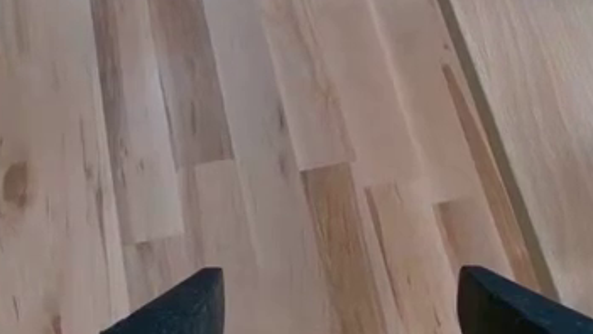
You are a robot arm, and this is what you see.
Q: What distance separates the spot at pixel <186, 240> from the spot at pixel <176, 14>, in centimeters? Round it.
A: 19
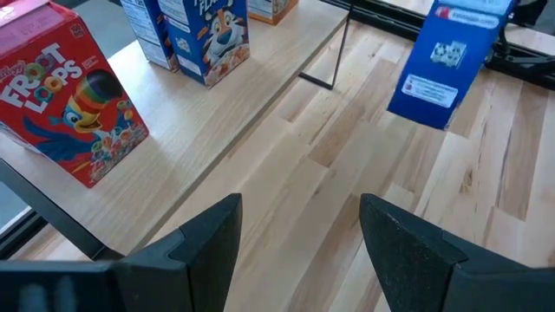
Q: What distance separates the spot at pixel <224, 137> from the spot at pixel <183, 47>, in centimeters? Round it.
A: 10
